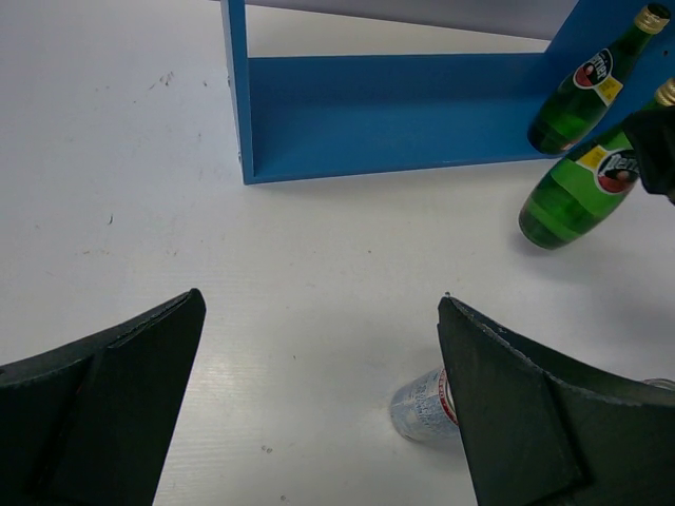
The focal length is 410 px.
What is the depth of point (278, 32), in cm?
60.2
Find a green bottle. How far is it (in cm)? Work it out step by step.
Position in the image: (582, 99)
Edge pixels: (584, 63), (617, 93)
Size in pixels = sqrt((617 - 584)^2 + (93 - 63)^2) = 45 px
True size: about 5.0 cm
Depth = focal length * true size / size in pixels = 410 * 5.0 / 45 = 45.6 cm
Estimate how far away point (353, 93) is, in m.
0.555
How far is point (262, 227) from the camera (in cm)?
45.5
